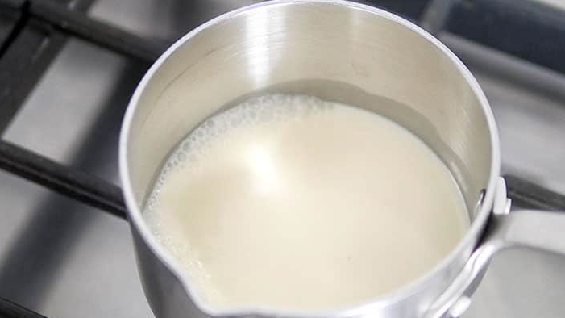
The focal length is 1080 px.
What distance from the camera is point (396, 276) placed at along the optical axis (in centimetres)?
44

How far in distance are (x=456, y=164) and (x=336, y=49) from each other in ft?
0.24

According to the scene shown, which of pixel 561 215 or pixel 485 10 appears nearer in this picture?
pixel 561 215

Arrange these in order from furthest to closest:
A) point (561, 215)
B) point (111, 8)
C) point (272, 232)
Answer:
1. point (111, 8)
2. point (272, 232)
3. point (561, 215)

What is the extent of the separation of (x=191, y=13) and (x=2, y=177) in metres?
0.15

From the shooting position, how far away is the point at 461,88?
1.44 ft

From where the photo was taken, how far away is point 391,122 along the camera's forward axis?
500mm

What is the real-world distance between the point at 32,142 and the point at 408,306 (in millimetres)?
286

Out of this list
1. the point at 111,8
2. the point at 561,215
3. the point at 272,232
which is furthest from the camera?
the point at 111,8

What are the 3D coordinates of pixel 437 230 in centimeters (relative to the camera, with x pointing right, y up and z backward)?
(7, -3, -45)

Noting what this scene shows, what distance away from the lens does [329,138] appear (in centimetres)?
50

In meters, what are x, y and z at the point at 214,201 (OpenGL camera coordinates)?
(-0.03, -0.02, -0.47)

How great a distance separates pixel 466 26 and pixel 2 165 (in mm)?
254

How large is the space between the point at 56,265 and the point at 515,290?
0.75ft

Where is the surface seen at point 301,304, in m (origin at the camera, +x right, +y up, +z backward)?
(0.01, -0.06, -0.43)

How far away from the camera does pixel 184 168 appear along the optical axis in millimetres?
483

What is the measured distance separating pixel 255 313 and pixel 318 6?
155 mm

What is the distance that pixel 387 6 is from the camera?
0.61 m

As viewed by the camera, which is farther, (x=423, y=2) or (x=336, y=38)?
(x=423, y=2)

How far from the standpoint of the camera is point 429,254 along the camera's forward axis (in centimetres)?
45

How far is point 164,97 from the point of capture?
1.48 ft

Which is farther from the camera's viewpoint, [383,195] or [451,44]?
[451,44]

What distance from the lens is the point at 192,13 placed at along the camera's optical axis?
0.64 meters
